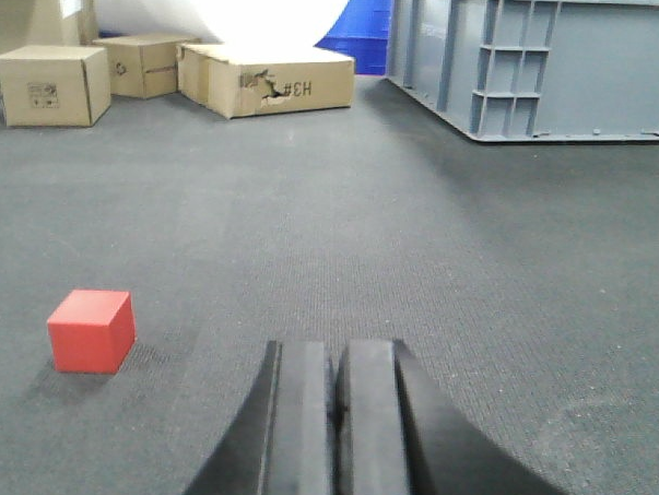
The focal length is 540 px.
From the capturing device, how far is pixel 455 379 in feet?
1.083

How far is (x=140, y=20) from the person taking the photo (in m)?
1.121

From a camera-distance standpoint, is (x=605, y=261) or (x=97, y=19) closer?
(x=605, y=261)

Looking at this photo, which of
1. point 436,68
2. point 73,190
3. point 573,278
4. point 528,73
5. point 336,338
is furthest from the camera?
point 436,68

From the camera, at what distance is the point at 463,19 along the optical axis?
820 mm

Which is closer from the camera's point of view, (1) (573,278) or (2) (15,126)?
(1) (573,278)

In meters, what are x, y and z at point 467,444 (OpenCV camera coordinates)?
(0.019, 0.027, 0.076)

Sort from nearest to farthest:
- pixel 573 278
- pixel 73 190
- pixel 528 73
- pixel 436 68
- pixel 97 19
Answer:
pixel 573 278 → pixel 73 190 → pixel 528 73 → pixel 436 68 → pixel 97 19

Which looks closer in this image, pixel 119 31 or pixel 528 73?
pixel 528 73

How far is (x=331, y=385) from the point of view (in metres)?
0.094

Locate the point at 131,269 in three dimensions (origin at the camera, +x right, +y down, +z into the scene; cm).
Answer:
(-15.9, 1.7, 43.7)

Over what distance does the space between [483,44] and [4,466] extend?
70.6cm

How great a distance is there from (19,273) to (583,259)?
0.467 meters

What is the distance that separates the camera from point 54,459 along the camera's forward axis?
0.884 feet

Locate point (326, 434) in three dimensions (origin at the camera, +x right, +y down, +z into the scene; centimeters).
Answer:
(0.0, 2.8, 8.2)

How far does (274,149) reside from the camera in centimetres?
73.6

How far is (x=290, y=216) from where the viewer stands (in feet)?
1.765

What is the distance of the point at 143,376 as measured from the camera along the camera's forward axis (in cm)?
32.5

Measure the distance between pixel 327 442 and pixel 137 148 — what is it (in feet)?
2.304

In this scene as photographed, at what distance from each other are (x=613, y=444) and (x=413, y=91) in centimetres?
89.8

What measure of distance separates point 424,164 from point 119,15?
2.696 feet

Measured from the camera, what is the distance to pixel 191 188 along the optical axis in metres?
0.595

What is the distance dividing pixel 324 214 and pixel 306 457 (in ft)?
1.557
